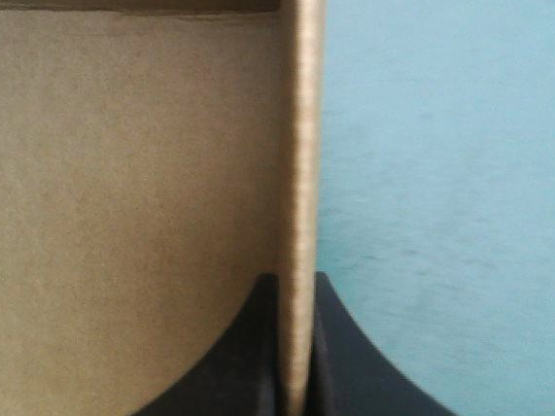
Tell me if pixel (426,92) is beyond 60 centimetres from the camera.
No.
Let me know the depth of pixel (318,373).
8.1 centimetres.
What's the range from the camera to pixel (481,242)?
24.7 centimetres.
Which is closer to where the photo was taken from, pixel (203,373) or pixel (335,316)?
Pixel (203,373).
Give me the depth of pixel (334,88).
24.8 centimetres.
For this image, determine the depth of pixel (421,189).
24.7 centimetres.
